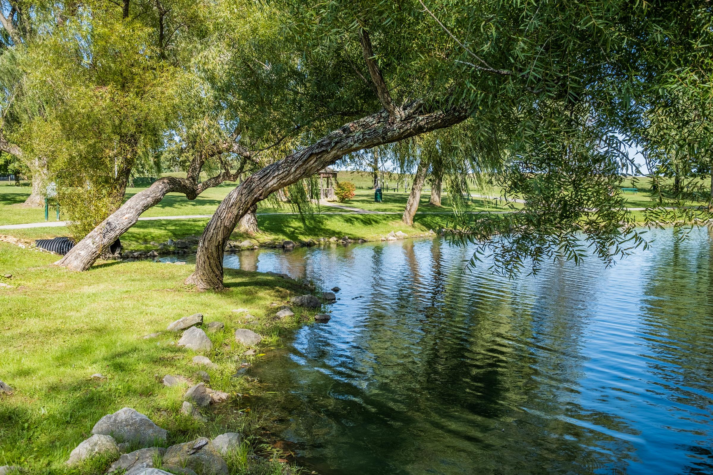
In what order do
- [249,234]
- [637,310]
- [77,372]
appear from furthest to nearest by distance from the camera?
1. [249,234]
2. [637,310]
3. [77,372]

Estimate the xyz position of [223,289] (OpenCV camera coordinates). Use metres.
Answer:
(-3.40, 1.33, 12.82)

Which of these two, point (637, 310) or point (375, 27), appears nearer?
point (375, 27)

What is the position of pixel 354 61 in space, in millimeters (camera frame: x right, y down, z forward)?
(-50, -3987, 11375)

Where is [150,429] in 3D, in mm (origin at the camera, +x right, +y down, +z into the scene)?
(-2306, 2152, 5637)

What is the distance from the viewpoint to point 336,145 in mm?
9875

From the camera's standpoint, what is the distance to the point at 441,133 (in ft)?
45.5

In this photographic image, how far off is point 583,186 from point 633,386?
12.5 ft

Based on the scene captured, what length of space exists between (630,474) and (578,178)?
3.54m

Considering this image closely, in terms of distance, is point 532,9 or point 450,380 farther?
point 450,380

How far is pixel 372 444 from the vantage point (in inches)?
246

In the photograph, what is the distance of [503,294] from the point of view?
1508 centimetres

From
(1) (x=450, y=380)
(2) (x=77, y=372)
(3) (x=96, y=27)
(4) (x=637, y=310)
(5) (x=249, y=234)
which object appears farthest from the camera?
(5) (x=249, y=234)

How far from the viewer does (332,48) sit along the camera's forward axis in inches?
398

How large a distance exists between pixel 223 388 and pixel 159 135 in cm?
1232

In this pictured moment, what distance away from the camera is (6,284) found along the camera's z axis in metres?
11.4

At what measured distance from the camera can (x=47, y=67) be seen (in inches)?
659

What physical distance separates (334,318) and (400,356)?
9.95 ft

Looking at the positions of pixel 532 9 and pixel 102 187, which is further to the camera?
pixel 102 187

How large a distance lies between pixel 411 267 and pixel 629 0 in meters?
15.2

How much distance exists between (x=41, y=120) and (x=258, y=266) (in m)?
9.45

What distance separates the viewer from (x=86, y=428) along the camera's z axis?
5.61 m

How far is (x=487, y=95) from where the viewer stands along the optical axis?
6.31 meters
